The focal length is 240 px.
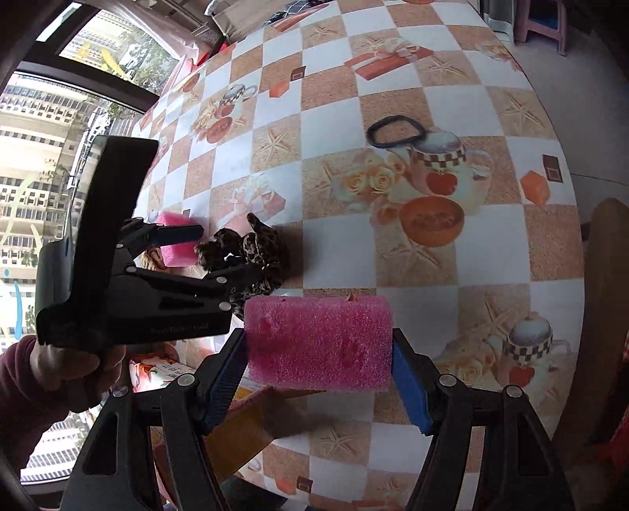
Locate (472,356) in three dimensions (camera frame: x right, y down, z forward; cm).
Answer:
(12.2, 6.9, 15.3)

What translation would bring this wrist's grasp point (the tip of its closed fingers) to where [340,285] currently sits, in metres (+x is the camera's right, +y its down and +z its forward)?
(0.018, -0.022, 0.073)

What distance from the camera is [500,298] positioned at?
0.146 meters

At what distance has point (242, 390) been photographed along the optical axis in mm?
213

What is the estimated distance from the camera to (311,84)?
0.723 ft

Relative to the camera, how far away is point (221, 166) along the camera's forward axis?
0.270 metres

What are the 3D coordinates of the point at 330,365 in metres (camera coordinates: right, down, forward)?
(0.006, 0.042, 0.100)

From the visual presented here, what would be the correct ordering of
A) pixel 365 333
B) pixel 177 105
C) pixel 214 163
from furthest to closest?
pixel 177 105, pixel 214 163, pixel 365 333

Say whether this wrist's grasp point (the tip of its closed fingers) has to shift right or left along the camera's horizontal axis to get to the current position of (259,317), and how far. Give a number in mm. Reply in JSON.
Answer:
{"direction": "left", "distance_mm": 28}

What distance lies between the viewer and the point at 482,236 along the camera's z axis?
0.154m

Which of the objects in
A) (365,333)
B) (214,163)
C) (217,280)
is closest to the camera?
(365,333)

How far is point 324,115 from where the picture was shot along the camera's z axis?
0.697 ft

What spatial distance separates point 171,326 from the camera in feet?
0.354

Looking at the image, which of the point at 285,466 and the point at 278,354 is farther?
the point at 285,466

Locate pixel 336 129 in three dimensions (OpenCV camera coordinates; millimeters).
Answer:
(18, -135, 207)

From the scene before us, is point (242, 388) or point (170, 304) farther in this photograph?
point (242, 388)

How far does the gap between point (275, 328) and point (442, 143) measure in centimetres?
19.2

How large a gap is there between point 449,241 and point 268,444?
272mm

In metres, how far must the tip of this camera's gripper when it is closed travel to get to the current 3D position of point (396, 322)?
0.081

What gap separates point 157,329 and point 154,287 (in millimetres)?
32

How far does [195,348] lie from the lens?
11.07 inches

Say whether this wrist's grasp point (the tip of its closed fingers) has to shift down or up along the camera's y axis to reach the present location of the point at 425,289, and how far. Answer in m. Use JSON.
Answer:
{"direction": "up", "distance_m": 0.020}

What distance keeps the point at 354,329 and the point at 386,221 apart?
0.115 meters

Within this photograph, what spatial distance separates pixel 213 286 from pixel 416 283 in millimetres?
145

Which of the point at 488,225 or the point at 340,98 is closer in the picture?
the point at 488,225

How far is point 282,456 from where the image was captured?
0.723 ft

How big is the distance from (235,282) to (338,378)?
0.098 m
